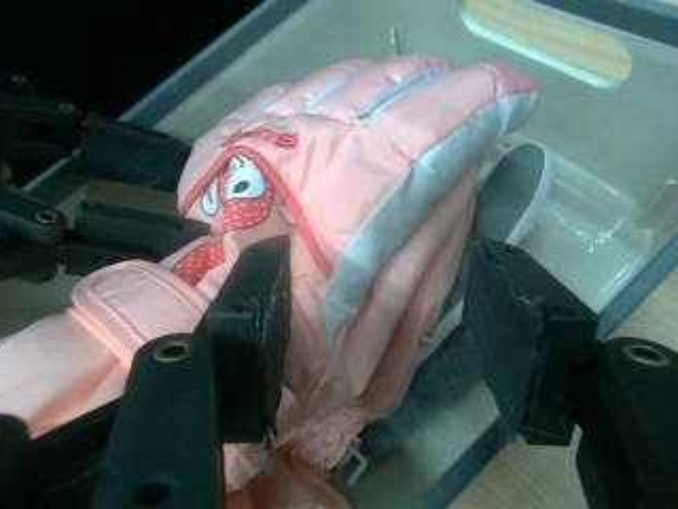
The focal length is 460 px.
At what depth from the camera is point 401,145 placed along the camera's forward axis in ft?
0.350

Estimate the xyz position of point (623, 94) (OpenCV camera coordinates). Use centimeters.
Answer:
(11.2, -6.3, 18.1)

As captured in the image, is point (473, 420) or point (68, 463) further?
point (473, 420)

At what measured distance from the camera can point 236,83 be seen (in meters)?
0.222

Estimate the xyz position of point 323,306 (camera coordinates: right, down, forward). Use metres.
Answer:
(-0.004, 0.012, 0.106)

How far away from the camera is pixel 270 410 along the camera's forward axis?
0.260ft

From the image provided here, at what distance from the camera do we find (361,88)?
0.131m

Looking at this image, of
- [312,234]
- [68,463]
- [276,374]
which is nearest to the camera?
[68,463]

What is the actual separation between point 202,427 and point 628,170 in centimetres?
21.7

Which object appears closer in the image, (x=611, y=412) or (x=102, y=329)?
(x=611, y=412)

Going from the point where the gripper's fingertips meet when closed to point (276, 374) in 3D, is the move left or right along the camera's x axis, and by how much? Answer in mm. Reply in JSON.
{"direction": "left", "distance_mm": 19}

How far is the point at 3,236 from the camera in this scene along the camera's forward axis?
12.1 cm

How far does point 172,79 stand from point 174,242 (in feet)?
0.342

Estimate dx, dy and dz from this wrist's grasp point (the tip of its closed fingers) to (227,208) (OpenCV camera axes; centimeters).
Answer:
(-3.9, -1.9, 1.6)

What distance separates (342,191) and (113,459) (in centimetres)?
7.3

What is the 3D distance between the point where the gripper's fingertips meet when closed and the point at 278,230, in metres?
0.027

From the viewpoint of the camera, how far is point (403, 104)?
11.6 centimetres

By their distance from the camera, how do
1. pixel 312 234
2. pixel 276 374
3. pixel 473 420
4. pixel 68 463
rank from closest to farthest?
pixel 68 463, pixel 276 374, pixel 312 234, pixel 473 420

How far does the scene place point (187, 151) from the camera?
19.6 centimetres

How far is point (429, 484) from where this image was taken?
0.184 m

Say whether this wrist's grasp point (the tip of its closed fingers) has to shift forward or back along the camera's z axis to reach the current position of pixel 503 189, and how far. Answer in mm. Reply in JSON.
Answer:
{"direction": "forward", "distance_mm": 68}

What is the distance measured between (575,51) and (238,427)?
0.192m

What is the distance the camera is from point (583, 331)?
71 millimetres

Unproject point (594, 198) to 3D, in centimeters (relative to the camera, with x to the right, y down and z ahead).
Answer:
(12.1, -2.7, 21.9)

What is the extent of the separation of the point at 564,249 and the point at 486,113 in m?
0.123

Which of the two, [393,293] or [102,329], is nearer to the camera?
[102,329]

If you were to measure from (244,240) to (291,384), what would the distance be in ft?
0.128
